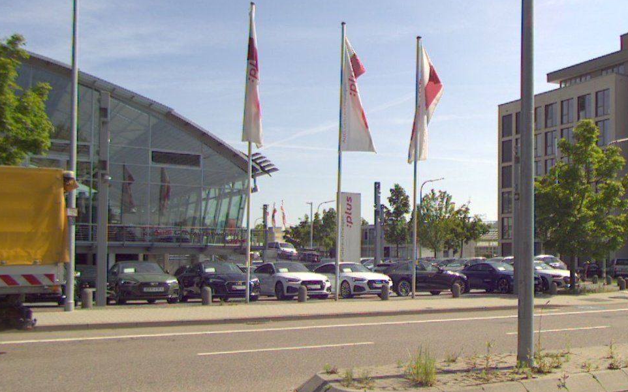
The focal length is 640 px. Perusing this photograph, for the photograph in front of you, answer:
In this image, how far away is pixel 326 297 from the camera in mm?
18818

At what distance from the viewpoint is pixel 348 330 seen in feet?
39.6

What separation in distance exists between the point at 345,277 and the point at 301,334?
12303 millimetres

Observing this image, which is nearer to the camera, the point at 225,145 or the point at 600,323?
the point at 600,323

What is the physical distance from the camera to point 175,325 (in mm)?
13249

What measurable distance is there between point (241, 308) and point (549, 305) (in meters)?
8.75

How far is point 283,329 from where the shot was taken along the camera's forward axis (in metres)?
12.4

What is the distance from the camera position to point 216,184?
4356cm

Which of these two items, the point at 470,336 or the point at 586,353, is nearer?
the point at 586,353

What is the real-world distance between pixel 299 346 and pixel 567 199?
18.5 m

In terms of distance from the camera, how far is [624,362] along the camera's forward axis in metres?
6.78

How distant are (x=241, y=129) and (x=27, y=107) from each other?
5.74 m

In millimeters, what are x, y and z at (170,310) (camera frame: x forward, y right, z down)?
(15367, -3375, 2611)

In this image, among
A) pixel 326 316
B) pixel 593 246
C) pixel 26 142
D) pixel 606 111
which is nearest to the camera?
pixel 326 316

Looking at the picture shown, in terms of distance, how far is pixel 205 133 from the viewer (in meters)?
38.1

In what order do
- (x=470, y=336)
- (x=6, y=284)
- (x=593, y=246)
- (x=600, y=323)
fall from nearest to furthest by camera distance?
(x=6, y=284), (x=470, y=336), (x=600, y=323), (x=593, y=246)

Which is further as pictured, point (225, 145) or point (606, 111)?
point (606, 111)

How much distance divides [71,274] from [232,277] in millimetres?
11688

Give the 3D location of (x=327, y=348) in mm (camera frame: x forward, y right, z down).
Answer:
(9357, 207, 2161)

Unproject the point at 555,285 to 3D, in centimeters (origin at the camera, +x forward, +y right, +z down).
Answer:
(2603, 1009, 358)

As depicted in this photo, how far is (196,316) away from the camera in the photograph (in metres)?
14.8

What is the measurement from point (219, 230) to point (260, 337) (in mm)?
26464

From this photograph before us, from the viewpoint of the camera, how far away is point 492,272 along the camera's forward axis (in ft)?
91.4
